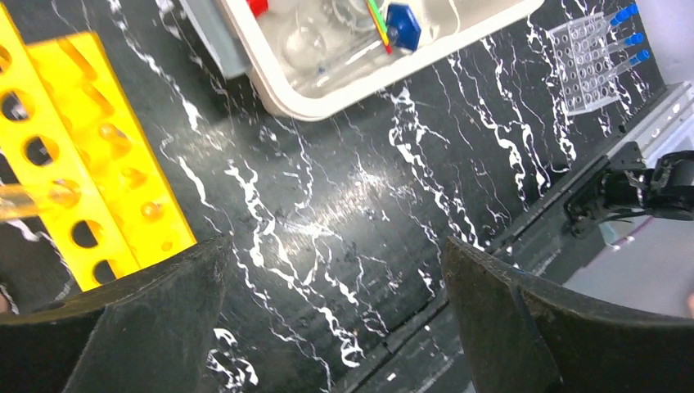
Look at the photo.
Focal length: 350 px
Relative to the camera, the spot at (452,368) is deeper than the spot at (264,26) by twelve centimetres.
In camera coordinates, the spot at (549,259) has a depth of fifty-four centimetres.
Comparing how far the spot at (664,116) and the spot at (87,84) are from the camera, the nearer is the spot at (87,84).
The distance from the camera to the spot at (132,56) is thirty-three centimetres.
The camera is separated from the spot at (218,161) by thirty-seven centimetres.
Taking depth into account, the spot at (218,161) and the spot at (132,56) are twelve centimetres apart.
